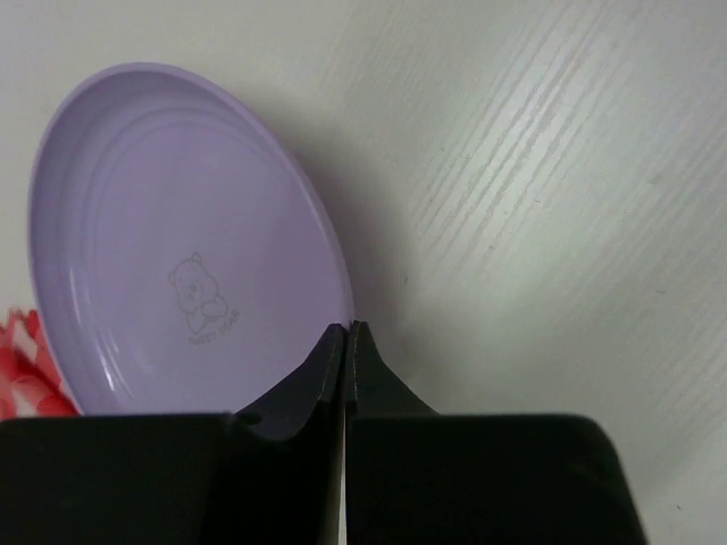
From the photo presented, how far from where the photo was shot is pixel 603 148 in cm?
14.6

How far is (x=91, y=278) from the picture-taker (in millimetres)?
243

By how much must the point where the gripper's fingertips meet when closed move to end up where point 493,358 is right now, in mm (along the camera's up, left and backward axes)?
(-12, -54, -22)

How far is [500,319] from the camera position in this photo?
0.550ft

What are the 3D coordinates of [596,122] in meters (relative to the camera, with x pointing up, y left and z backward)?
(0.051, -0.076, -0.146)

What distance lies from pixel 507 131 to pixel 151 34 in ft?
0.615

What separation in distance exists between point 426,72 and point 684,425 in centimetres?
15.2

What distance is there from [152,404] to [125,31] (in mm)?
199

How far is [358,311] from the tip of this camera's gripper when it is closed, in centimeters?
4.5

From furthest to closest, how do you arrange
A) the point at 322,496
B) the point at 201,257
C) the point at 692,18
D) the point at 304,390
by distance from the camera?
the point at 201,257
the point at 692,18
the point at 304,390
the point at 322,496

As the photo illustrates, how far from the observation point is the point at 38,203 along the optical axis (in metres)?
0.227

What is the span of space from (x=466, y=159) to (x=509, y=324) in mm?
63

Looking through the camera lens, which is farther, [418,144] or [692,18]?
[418,144]

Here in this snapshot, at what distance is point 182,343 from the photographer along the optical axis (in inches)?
8.87

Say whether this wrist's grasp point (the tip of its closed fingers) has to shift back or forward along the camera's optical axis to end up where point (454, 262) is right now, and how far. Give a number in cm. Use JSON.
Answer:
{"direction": "forward", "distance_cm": 2.3}

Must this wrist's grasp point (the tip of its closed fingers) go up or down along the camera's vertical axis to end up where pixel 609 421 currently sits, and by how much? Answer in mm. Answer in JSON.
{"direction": "down", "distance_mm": 32}

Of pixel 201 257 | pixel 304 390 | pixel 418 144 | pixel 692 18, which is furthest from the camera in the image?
pixel 201 257

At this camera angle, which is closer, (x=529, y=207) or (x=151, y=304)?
(x=529, y=207)

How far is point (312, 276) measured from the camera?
7.24 inches

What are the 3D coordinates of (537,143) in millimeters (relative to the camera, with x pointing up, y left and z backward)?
(46, -60, -155)

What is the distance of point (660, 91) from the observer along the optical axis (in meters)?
0.138

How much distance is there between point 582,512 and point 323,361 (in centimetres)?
8.1

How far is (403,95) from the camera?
0.174 meters

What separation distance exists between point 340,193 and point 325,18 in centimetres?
7.2

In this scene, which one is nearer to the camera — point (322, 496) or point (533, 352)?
point (322, 496)

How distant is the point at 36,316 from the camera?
0.974 ft

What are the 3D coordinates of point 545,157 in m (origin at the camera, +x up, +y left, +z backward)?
(0.041, -0.062, -0.154)
